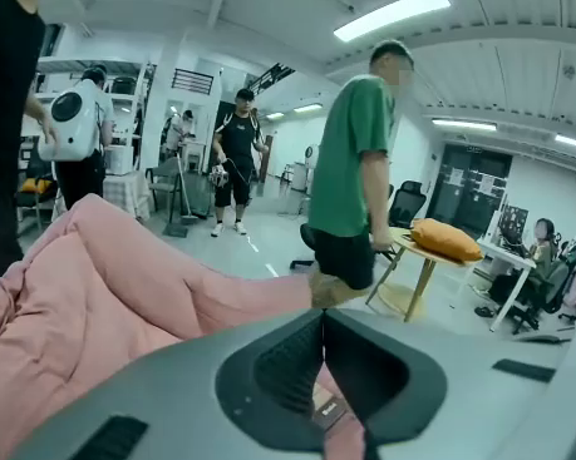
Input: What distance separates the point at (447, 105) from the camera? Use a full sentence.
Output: The point at (447, 105) has a depth from the camera of 2.39 metres.
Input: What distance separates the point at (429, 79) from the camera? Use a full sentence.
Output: The point at (429, 79) has a depth from the camera of 1.93 metres.
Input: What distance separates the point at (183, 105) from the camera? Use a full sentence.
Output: The point at (183, 105) has a depth from the camera of 5.78 metres.
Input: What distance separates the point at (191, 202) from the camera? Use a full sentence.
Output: The point at (191, 202) has a depth from the camera of 2.64 metres.
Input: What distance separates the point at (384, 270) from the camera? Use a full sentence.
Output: The point at (384, 270) has a depth from the camera of 2.06 metres.
